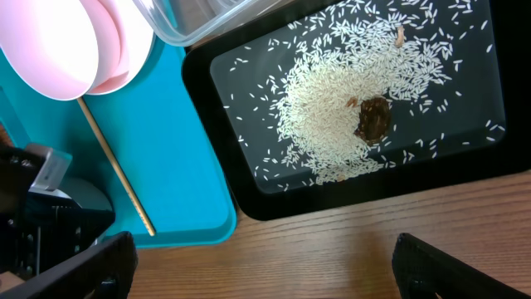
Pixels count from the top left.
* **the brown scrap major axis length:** 4 cm.
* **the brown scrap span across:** 3 cm.
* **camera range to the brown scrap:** 24 cm.
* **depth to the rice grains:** 28 cm.
